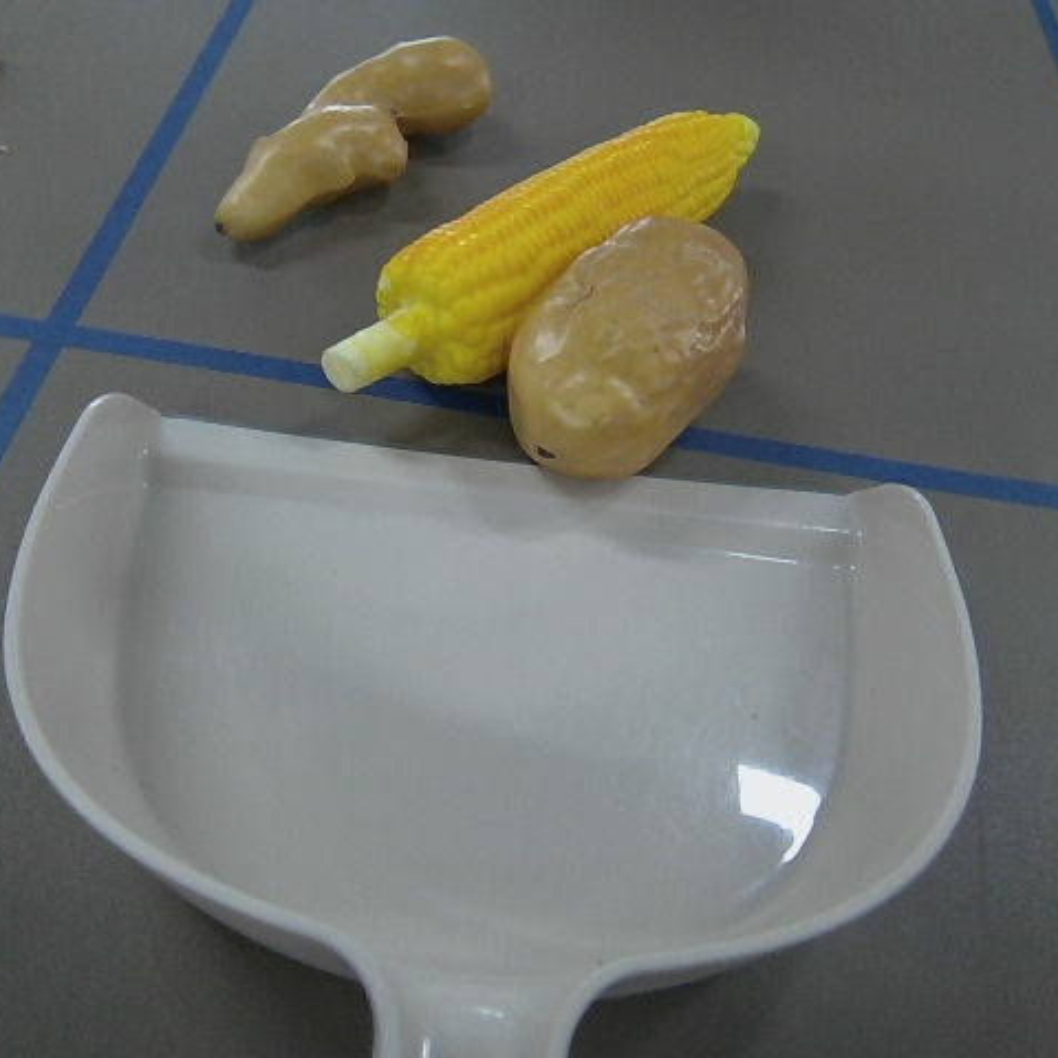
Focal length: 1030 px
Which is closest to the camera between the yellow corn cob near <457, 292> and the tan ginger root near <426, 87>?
The yellow corn cob.
